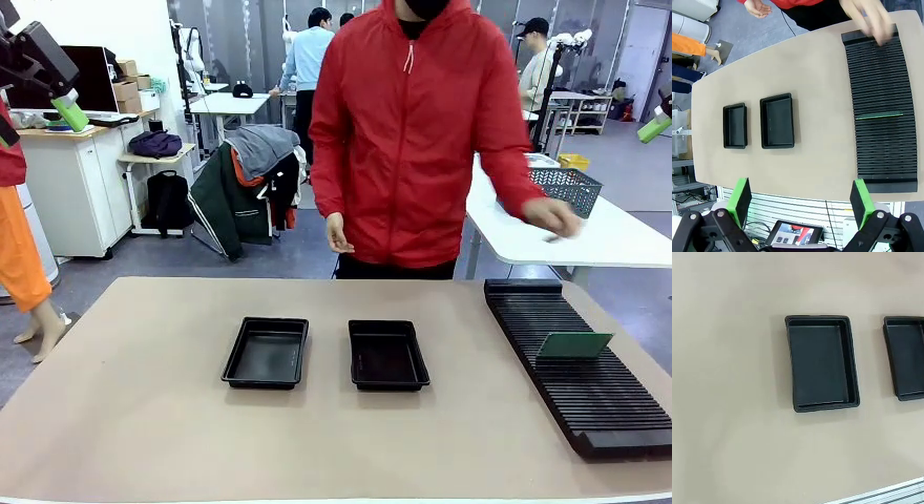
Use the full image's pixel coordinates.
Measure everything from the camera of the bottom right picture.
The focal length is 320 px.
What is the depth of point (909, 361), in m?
0.70
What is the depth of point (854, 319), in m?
0.67
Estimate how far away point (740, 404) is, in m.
0.60
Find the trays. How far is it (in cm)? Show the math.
Location: (822, 362)
Edge pixels: (818, 315), (827, 409)
Apparent size = √((827 − 818)² + (409 − 315)²) = 94 px
Actual size ≈ 19.1 cm
Depth = focal length × actual size / apparent size = 320 × 19.1 / 94 = 65.0 cm
